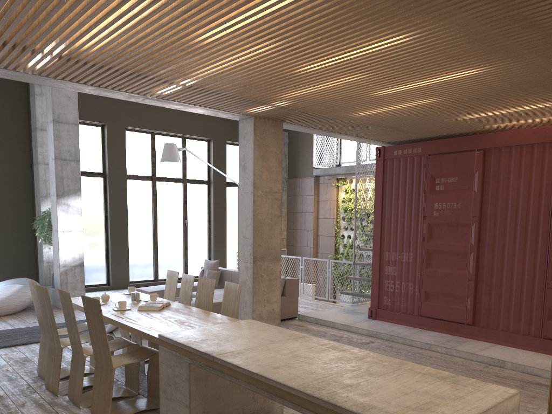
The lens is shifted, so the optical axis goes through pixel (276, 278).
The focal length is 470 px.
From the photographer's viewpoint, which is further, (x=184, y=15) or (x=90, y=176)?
(x=90, y=176)

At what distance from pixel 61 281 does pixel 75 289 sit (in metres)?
0.33

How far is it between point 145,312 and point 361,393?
122 inches

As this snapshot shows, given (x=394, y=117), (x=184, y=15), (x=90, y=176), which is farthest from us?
(x=90, y=176)

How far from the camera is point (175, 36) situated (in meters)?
3.60

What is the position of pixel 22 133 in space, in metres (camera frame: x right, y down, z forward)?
(-5.64, -3.21, 10.50)

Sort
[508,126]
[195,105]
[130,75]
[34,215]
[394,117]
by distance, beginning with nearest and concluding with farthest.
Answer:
1. [130,75]
2. [195,105]
3. [394,117]
4. [508,126]
5. [34,215]

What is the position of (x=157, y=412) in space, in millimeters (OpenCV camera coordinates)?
(-1174, 1328, 4671)

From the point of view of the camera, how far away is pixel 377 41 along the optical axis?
359 cm

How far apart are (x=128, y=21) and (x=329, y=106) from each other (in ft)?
9.63

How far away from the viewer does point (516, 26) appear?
10.8ft

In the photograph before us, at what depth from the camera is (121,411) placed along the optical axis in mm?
4617

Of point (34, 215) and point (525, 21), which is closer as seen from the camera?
point (525, 21)

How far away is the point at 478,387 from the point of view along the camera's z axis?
286 cm

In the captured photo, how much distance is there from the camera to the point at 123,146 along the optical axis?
486 inches

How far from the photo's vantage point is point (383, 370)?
3156mm

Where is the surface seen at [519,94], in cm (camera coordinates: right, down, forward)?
(259, -195, 501)

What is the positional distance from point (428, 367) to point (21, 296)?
27.8ft

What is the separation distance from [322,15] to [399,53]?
100cm

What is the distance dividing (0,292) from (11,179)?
9.31ft

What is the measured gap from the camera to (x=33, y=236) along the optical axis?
10.9m

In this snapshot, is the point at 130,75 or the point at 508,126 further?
the point at 508,126

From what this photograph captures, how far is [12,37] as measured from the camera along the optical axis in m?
3.61
